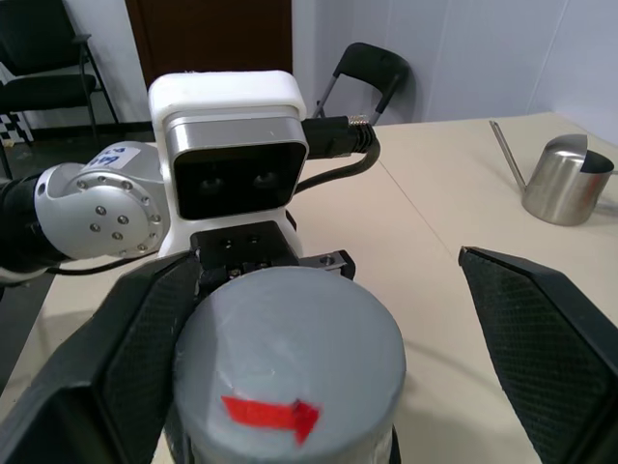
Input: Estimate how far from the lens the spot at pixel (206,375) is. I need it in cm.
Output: 7.3 cm
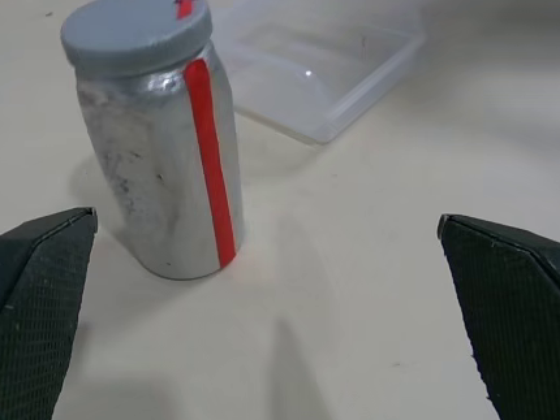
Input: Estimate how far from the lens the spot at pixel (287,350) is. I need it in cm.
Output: 19.5 cm
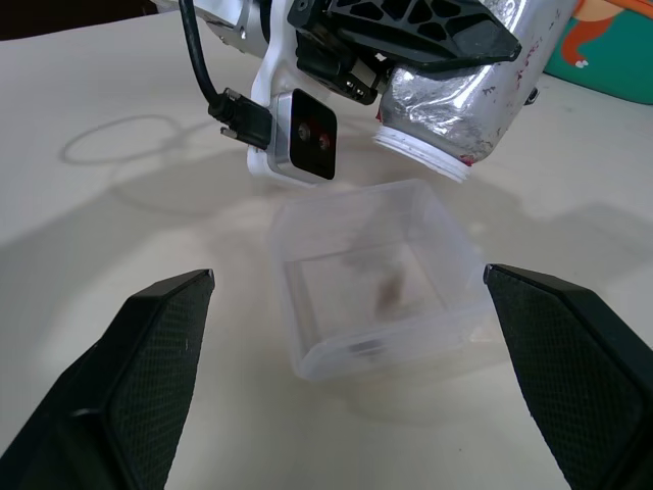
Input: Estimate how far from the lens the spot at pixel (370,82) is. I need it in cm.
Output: 19.0 cm
